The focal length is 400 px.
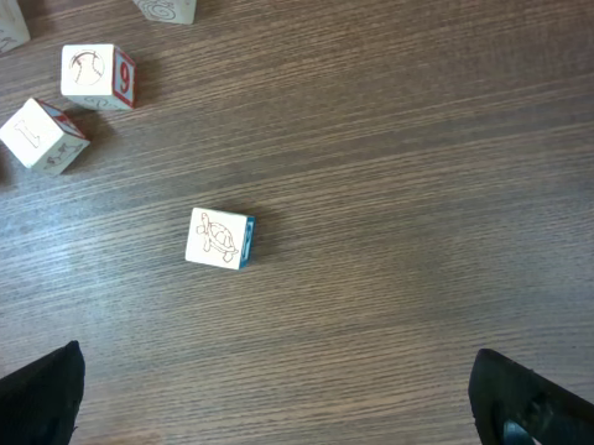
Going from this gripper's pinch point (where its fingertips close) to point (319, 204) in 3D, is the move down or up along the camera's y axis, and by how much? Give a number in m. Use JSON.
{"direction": "up", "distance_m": 0.045}

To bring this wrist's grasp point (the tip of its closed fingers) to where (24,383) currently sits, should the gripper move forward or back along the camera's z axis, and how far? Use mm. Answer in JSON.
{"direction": "back", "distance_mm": 23}

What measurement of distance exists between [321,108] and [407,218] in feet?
0.276

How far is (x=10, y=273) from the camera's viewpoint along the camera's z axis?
0.250 m

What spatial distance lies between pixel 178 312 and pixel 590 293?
243 millimetres

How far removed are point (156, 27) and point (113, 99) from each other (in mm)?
59

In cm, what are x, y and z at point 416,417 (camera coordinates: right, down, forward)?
(7.0, 11.5, 24.0)

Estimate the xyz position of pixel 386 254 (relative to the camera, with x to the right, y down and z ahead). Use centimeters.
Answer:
(5.3, 1.9, 24.2)

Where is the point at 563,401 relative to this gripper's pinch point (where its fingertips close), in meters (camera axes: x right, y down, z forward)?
(0.050, -0.004, -0.025)

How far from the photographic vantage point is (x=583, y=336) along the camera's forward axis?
0.778ft

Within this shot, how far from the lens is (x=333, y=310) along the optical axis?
0.242m

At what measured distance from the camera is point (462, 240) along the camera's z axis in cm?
24.0

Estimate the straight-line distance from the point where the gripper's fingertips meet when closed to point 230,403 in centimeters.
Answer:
17.2

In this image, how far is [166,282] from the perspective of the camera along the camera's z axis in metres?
0.246

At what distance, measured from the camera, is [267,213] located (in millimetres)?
244

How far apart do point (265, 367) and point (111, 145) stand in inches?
6.65

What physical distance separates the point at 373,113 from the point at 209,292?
0.483 ft

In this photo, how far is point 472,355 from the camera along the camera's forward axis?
0.785 feet

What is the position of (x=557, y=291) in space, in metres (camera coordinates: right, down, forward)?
(0.150, 0.040, 0.238)

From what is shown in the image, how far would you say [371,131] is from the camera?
0.797ft

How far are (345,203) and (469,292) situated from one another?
89 mm

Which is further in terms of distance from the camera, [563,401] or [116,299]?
[116,299]

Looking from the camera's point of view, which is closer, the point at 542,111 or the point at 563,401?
the point at 563,401

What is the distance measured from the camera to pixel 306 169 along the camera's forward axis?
0.800 ft
